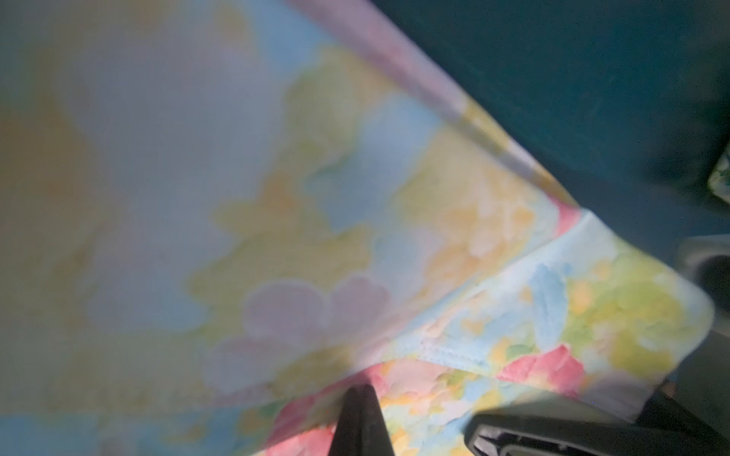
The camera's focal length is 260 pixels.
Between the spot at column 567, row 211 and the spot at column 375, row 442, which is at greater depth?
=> The spot at column 567, row 211 is more distant.
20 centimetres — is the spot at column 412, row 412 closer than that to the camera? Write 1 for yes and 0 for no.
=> 1
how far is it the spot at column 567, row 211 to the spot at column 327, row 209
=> It comes to 8.3 centimetres.
